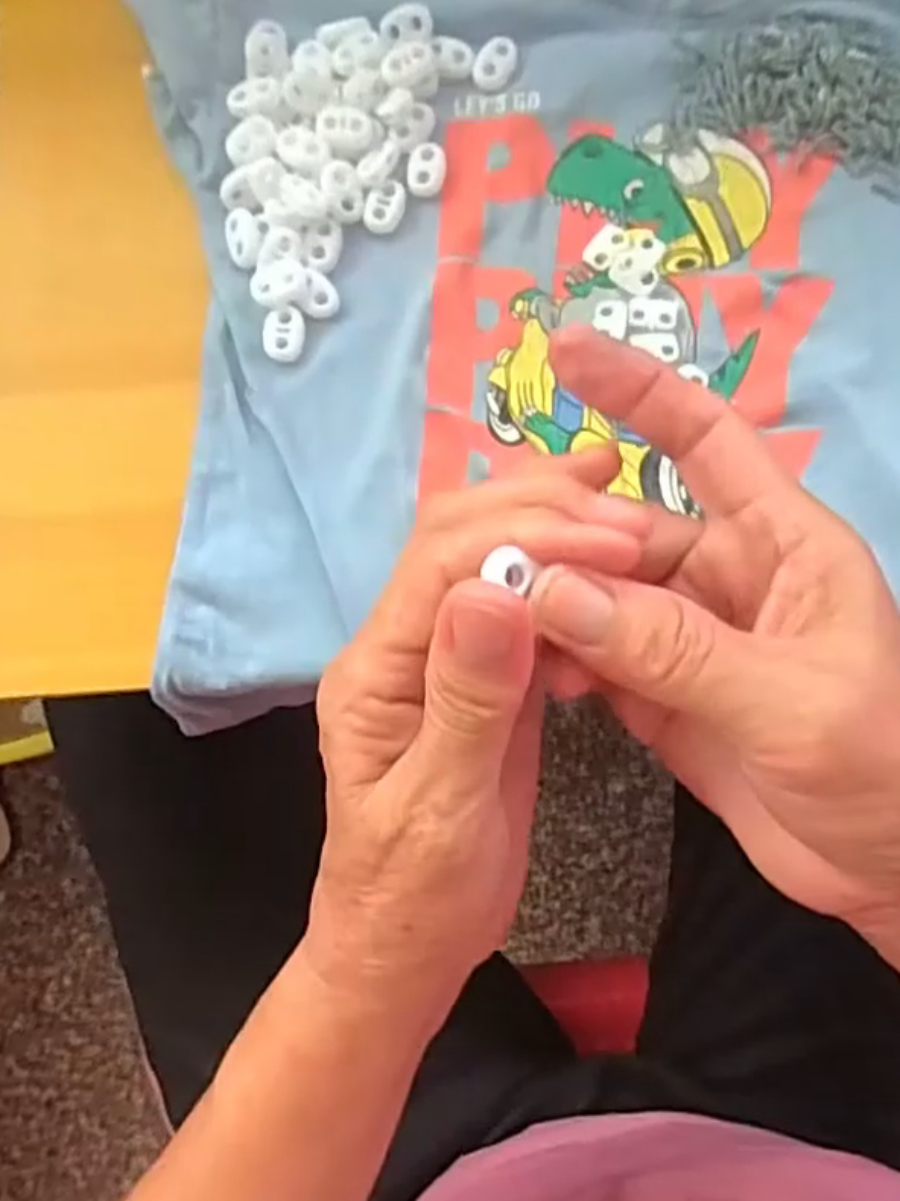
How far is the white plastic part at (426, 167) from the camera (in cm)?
34.5
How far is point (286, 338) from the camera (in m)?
0.34
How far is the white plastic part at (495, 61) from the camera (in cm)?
35.5
